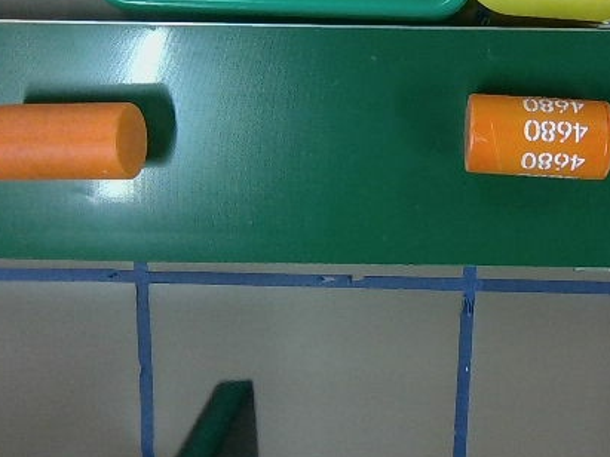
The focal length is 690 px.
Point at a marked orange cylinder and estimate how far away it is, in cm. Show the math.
Location: (557, 137)
Endpoints: (537, 176), (542, 97)
Size in the image = sqrt((542 - 537)^2 + (176 - 97)^2) = 79 px
Real size ≈ 4.5 cm
Distance from the camera = focal length * real size / size in the image = 690 * 4.5 / 79 = 39.3 cm
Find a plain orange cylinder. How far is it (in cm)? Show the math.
Location: (88, 140)
Endpoints: (61, 104), (61, 178)
Size in the image = 178 - 104 = 74 px
Real size ≈ 4.3 cm
Distance from the camera = focal length * real size / size in the image = 690 * 4.3 / 74 = 40.1 cm
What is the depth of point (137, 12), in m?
0.47
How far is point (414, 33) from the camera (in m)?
0.41
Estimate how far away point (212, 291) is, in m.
0.52
